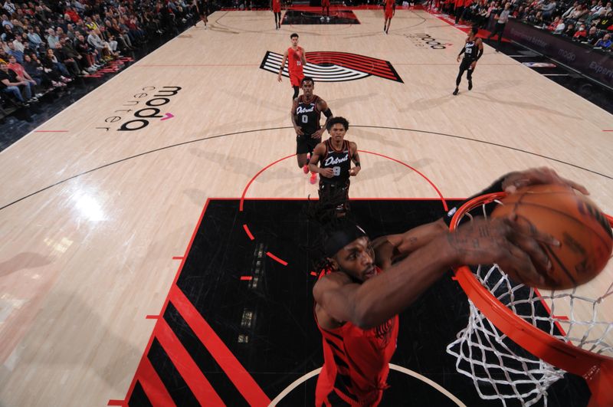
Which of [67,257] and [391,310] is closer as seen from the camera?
[391,310]

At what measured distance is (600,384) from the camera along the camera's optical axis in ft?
5.11

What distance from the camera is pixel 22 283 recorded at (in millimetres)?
4379

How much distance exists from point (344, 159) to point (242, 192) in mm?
2215

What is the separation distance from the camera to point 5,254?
4.79 meters

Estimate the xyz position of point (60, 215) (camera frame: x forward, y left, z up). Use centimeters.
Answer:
(548, 408, -20)

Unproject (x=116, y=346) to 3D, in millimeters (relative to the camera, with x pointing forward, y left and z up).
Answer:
(3670, 2103, -1581)

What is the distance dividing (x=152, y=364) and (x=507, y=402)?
3.58 meters

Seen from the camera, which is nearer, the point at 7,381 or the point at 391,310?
the point at 391,310

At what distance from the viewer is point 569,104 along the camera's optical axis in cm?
917

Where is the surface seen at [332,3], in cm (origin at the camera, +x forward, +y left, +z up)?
(2462, -197, 1488)

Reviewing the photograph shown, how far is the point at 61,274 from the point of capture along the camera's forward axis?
177 inches

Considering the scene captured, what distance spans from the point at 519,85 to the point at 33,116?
14.0 m

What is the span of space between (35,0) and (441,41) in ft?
62.7

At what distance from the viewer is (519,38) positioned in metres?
14.9

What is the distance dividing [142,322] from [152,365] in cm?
61

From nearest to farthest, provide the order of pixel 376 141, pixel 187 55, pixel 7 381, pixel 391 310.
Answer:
pixel 391 310
pixel 7 381
pixel 376 141
pixel 187 55

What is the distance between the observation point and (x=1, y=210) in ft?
18.4

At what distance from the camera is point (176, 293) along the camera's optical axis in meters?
4.19

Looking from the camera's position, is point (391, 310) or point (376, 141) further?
point (376, 141)

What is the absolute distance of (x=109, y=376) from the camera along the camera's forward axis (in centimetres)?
342

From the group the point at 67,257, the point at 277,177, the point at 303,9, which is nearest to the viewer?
the point at 67,257

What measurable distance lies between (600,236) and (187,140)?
24.5 ft
